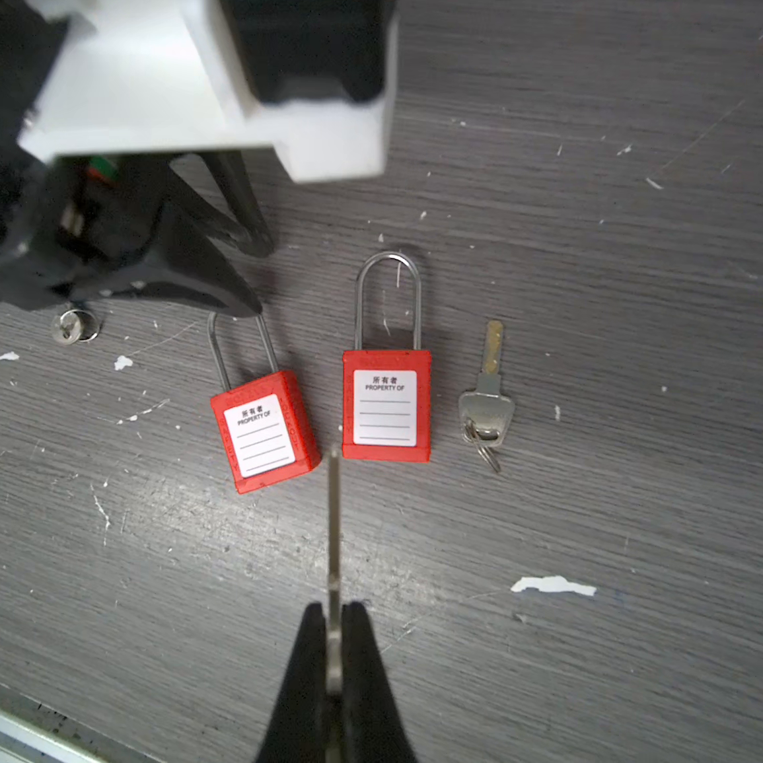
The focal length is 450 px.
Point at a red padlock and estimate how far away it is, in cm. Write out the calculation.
Location: (386, 406)
Endpoints: (343, 356), (431, 357)
Size in pixels = sqrt((431 - 343)^2 + (357 - 356)^2) = 88 px
Actual size: about 3.8 cm
Distance = focal length * actual size / size in pixels = 450 * 3.8 / 88 = 19.4 cm
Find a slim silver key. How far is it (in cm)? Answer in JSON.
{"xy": [488, 409], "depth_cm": 19.9}
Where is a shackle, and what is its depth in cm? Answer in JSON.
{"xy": [386, 255], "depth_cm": 20.5}
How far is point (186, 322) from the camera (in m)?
0.23
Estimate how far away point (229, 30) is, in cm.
8.7
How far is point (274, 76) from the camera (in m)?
0.09
